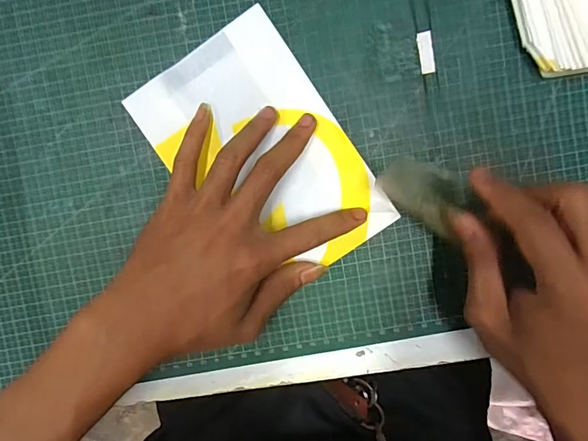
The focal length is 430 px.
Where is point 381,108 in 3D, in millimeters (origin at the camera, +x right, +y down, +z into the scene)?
(59, -77, 298)

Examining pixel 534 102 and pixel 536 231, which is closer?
pixel 536 231

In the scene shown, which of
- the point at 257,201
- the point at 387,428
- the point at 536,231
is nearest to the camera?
the point at 536,231

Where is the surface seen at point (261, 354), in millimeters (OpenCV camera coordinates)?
(-24, 96, 310)

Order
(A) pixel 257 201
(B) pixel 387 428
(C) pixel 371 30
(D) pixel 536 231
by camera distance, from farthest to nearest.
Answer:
(B) pixel 387 428, (C) pixel 371 30, (A) pixel 257 201, (D) pixel 536 231

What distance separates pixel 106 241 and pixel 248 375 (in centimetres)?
14.0

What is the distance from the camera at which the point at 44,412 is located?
244 millimetres

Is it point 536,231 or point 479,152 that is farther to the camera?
point 479,152

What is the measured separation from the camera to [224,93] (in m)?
0.292

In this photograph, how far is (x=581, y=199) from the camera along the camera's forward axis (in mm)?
237

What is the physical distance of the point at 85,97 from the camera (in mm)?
290

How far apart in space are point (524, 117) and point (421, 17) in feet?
0.321

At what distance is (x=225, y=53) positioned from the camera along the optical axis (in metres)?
0.289

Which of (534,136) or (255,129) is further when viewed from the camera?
(534,136)

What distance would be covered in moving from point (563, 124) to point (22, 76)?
0.375 metres

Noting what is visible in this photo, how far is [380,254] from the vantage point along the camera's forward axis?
1.008 ft

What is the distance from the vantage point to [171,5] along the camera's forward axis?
0.942 feet

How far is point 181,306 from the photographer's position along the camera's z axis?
0.821 feet

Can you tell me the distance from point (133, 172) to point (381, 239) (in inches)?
7.12

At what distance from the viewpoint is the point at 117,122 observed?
29.2 centimetres

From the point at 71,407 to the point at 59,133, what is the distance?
0.587 feet

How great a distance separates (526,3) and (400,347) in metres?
0.245

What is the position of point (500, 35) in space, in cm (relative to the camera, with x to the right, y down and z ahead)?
(13.8, -12.5, 29.7)
